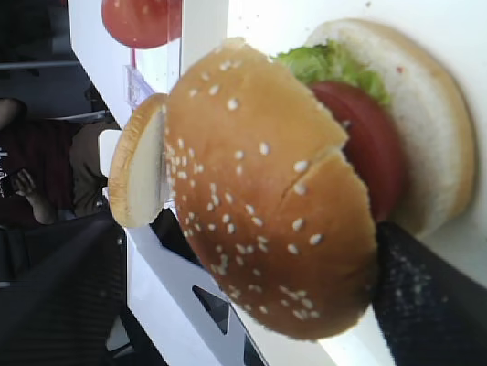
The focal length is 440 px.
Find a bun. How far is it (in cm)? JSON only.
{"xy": [271, 200], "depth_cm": 10.3}
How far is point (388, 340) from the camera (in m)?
0.107
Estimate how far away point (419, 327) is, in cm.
9.1
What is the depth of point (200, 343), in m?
0.447
